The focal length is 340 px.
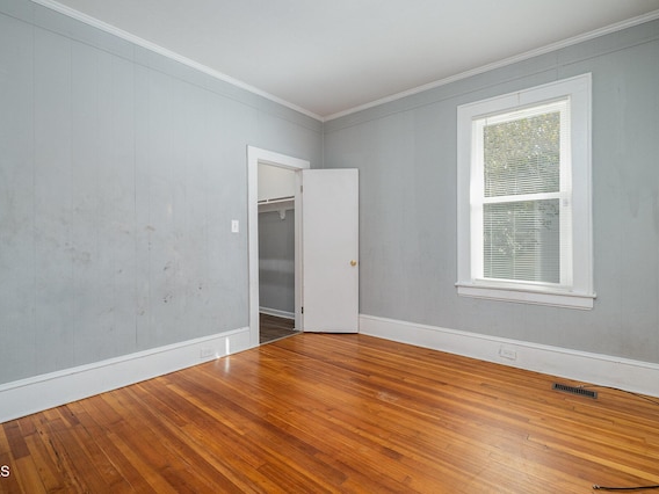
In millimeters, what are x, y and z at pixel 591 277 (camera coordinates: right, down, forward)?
(2195, 258, 2778)

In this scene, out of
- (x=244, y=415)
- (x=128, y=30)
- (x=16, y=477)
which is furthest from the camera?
(x=128, y=30)

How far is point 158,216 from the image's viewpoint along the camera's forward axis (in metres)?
3.14

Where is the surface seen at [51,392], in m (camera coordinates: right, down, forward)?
(-2.00, 1.05, 2.54)

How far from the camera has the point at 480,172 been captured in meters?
3.46

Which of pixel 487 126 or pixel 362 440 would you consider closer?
pixel 362 440

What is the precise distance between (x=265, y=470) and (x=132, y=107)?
9.70 ft

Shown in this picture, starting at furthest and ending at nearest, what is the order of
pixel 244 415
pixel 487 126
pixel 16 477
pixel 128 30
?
pixel 487 126 → pixel 128 30 → pixel 244 415 → pixel 16 477

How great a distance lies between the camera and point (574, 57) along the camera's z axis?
2865 millimetres

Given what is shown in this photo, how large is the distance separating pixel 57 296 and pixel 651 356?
4.49 m

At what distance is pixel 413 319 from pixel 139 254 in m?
2.88

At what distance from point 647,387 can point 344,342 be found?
108 inches

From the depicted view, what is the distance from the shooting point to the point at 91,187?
9.01 ft

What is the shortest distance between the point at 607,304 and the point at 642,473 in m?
1.42

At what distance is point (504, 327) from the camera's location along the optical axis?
3.26m

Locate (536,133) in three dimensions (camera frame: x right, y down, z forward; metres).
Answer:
(1.93, -1.05, 3.11)

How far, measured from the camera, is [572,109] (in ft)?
9.35

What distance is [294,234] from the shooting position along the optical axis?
5291 mm

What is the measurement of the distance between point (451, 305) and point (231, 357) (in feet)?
7.83

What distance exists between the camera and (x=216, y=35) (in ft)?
9.56

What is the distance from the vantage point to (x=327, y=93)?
13.2 feet

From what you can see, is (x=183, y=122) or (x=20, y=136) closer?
(x=20, y=136)
